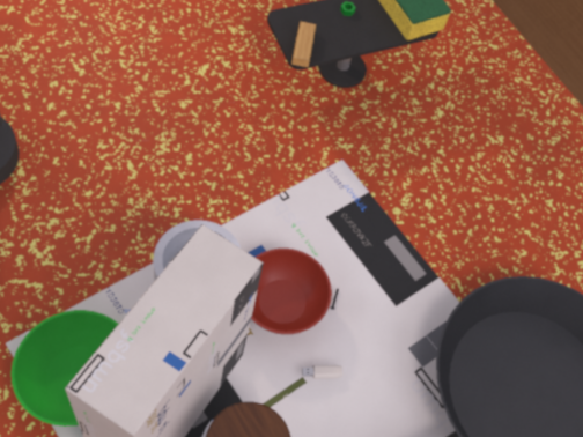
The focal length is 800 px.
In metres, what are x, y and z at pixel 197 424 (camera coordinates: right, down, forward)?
(-0.095, 0.209, 0.824)

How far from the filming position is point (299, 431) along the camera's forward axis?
833 millimetres

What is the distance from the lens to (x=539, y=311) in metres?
0.924

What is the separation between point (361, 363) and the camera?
0.876 meters

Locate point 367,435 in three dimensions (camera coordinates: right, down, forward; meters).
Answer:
(0.080, 0.226, 0.840)

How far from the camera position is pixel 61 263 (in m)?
0.890

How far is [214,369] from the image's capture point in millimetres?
747

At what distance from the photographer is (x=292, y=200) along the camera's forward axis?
0.965 meters

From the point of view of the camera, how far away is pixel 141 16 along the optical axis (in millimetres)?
1073

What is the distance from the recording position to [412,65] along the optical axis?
1.094 m

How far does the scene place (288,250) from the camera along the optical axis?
35.11 inches

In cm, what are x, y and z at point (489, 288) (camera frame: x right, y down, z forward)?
(22.5, 7.9, 89.5)
